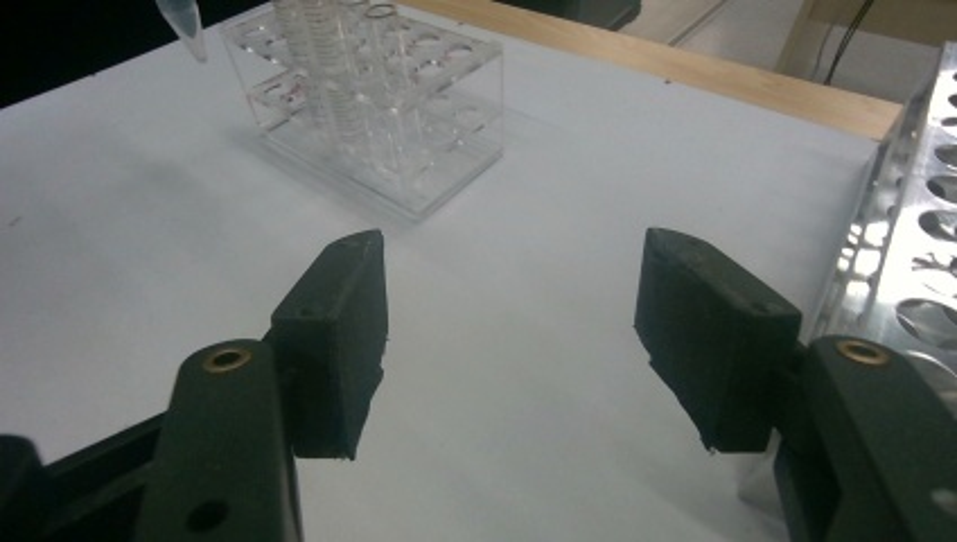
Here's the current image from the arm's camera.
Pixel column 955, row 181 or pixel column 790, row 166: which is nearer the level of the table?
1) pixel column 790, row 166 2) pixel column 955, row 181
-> 1
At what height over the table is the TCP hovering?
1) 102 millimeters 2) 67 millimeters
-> 1
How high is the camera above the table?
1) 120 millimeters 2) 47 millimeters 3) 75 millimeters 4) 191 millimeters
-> 4
